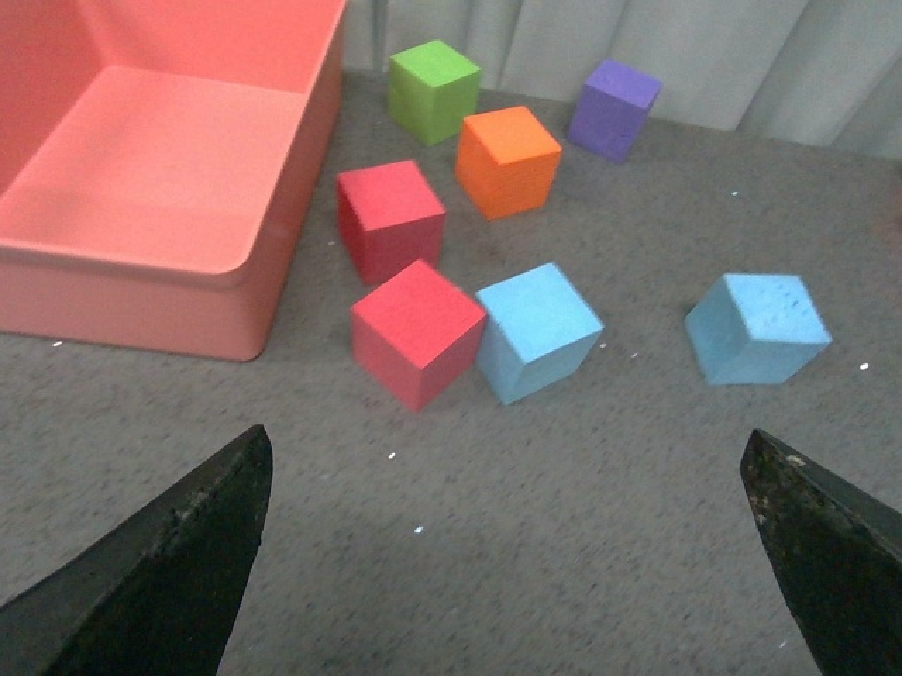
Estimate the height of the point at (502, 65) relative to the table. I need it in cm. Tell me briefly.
Its height is 1.9cm.

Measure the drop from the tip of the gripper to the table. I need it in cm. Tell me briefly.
I'd estimate 23.5cm.

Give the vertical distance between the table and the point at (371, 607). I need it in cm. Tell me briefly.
It's 0.0cm up.

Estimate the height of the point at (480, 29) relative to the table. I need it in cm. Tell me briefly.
Its height is 4.9cm.

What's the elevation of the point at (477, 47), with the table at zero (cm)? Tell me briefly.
Its height is 3.1cm.

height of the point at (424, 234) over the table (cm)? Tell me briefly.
Its height is 4.5cm.

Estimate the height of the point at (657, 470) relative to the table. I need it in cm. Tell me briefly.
Its height is 0.0cm.

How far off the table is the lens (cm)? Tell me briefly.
It's 32.7cm up.

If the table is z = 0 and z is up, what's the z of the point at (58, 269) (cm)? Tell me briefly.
It's 8.9cm up.

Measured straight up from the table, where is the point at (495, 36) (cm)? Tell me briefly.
It's 4.4cm up.

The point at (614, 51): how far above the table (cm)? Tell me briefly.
It's 5.6cm up.

